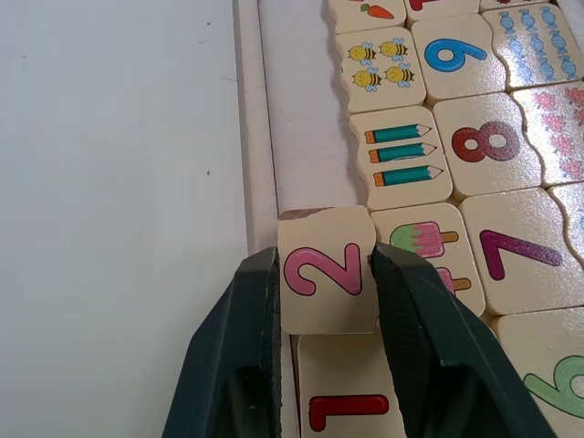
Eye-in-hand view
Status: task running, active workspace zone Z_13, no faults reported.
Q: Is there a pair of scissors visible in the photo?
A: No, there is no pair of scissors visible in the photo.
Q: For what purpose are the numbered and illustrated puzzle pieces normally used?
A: Teaching children to count
Q: Distance between the pale-wood puzzle board at (301, 109) and the spot at (427, 122) please
A: roughly 47 millimetres
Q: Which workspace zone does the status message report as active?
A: The status message reports Z_13 as the active workspace zone.
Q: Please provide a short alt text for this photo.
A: Gripper holding a number puzzle piece
Q: Estimate how far from the lens the pale-wood puzzle board at (301, 109) is.
A: roughly 141 millimetres
Q: How far back from the lens is the spot at (157, 298)?
A: roughly 125 millimetres
